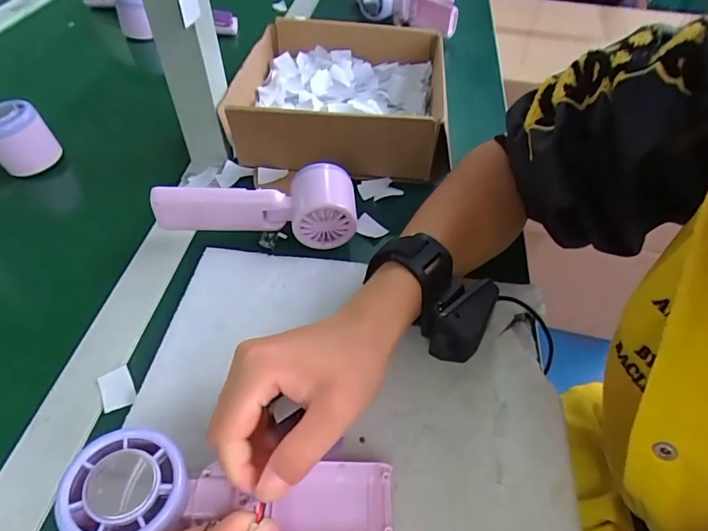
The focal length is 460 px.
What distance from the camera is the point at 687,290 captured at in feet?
0.632

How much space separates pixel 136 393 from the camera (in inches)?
12.66

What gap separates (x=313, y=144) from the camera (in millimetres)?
444

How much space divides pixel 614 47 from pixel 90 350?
43.1 cm

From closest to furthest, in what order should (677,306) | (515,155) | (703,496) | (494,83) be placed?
(677,306), (703,496), (515,155), (494,83)

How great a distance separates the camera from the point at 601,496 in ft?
1.209

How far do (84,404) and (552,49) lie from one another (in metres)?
0.997

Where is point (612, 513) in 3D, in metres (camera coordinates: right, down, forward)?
(0.202, 0.194, 0.356)

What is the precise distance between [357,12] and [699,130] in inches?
27.34

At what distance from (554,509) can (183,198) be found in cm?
34.0

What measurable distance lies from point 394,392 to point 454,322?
6.3cm

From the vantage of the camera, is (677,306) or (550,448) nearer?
(677,306)

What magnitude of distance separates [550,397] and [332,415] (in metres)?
0.168

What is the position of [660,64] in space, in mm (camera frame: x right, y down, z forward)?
(179, -117, 267)

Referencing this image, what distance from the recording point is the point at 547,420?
0.986ft

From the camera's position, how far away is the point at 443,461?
0.286 metres

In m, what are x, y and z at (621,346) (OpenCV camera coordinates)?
(0.179, 0.054, 0.304)

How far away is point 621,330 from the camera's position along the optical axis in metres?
0.303

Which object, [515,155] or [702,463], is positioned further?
[515,155]

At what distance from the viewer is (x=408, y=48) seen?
57.4 cm

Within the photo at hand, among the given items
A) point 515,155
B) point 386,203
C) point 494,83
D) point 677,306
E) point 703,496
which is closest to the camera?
point 677,306

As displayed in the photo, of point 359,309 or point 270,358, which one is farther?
point 359,309

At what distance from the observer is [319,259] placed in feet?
1.264
